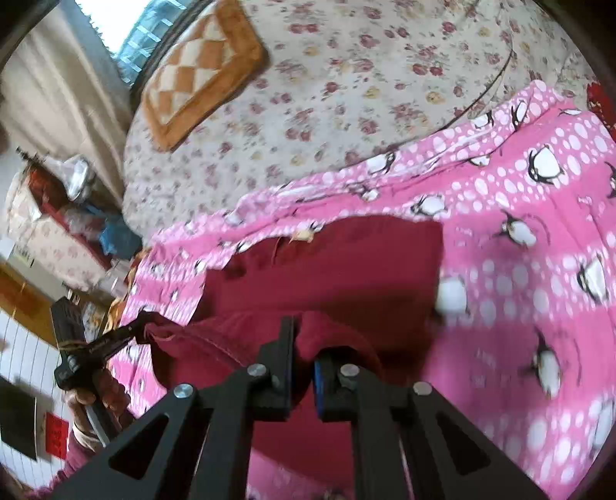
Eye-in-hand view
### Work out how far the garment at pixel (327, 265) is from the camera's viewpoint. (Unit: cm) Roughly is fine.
~27 cm

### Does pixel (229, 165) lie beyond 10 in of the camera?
Yes

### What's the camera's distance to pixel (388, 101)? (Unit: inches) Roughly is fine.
~11 in

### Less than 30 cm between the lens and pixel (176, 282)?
No

